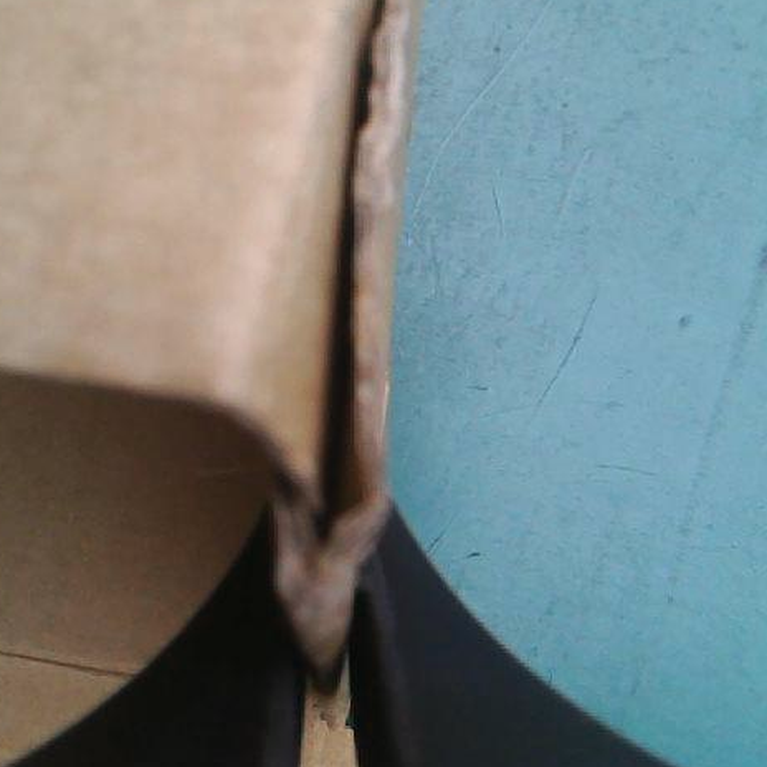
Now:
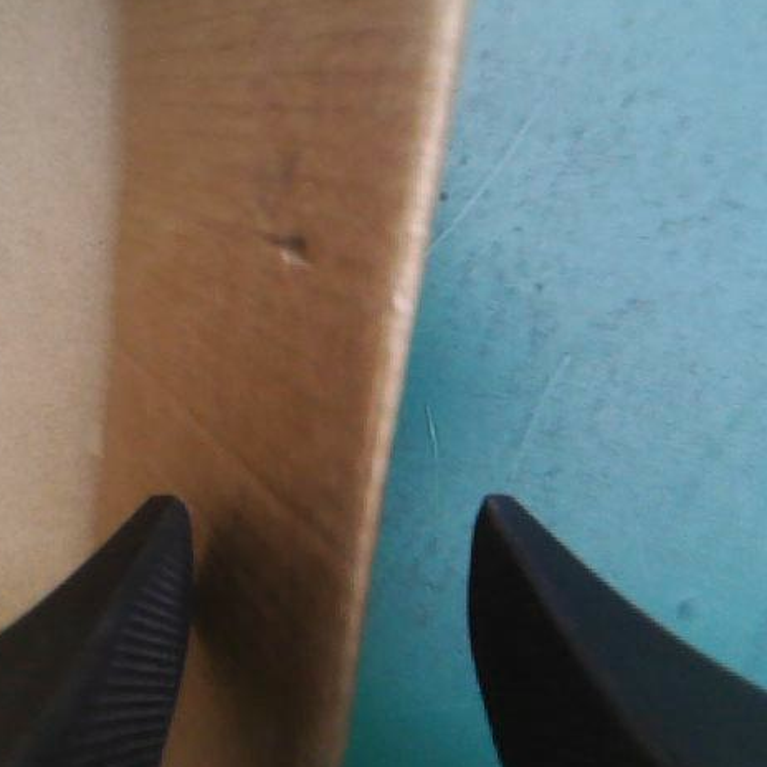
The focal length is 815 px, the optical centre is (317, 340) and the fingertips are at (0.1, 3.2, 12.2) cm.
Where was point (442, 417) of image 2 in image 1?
[505, 196]
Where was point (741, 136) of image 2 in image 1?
[683, 8]
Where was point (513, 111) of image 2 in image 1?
out of view
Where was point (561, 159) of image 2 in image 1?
[572, 24]
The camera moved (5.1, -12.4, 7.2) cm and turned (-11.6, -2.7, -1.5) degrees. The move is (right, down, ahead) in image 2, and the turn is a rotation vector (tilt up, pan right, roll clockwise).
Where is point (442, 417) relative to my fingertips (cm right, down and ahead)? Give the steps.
In image 1: (505, 196)
Lens distortion: small
With the camera's turn undone = (505, 196) rotated by (11.6, 2.7, 1.5) degrees = (565, 20)
Shift in y = 20 - 417 = -397 px
Pixels from centre = 20 - 340 = -320 px
Depth = (focal length · move down - pixels from centre · move ahead) / shift = (815 · (-12.4) - (-320) · 7.2) / (-397) = (-10106 - (-2304)) / (-397) = -7802 / (-397) = 19.7 cm
Right of the camera = (x - centre x) · depth / focal length = (442 - 317) · 19.7 / 815 = 3.0 cm
Down from the camera = (y - centre y) · depth / focal length = (417 - 340) · 19.7 / 815 = 1.9 cm
Offset = (right, down, depth) - fingertips = (3.0, 1.9, 19.7) - (0.1, 3.2, 12.2) = (2.9, -1.3, 7.5) cm
Would closing now pinch that exact spot? no
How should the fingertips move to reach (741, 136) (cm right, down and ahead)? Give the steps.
In image 1: (683, 8)
Lens distortion: small
With the camera's turn undone = (683, 8) rotated by (11.6, 2.7, 1.5) degrees = (788, -204)
Shift in y = -204 - 136 = -340 px
Pixels from centre = -204 - 340 = -544 px
Depth = (focal length · move down - pixels from centre · move ahead) / shift = (815 · (-12.4) - (-544) · 7.2) / (-340) = (-10106 - (-3916.8)) / (-340) = -6189.2 / (-340) = 18.2 cm
Right of the camera = (x - centre x) · depth / focal length = (741 - 317) · 18.2 / 815 = 9.5 cm
Down from the camera = (y - centre y) · depth / focal length = (136 - 340) · 18.2 / 815 = -4.6 cm
Offset = (right, down, depth) - fingertips = (9.5, -4.6, 18.2) - (0.1, 3.2, 12.2) = (9.4, -7.8, 6.0) cm
Would closing now pinch that exact spot? no
